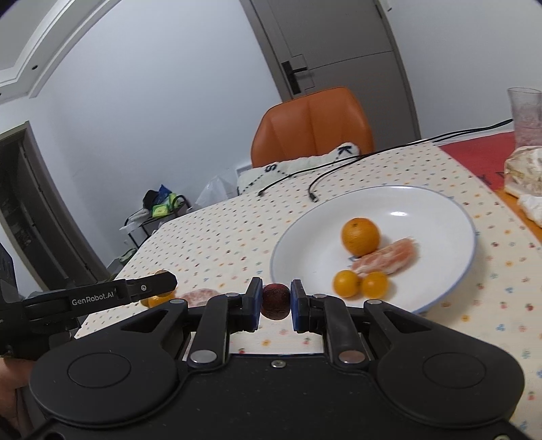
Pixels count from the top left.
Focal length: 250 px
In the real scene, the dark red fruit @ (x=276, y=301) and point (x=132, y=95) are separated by 6.9 feet, point to point.
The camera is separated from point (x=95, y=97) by 5.1 feet.
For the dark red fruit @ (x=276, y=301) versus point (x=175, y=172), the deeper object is point (x=175, y=172).
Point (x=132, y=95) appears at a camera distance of 5.1 feet.
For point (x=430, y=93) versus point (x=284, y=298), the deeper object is point (x=430, y=93).
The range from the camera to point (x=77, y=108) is 5.2 feet.
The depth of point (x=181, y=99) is 5.2 feet.
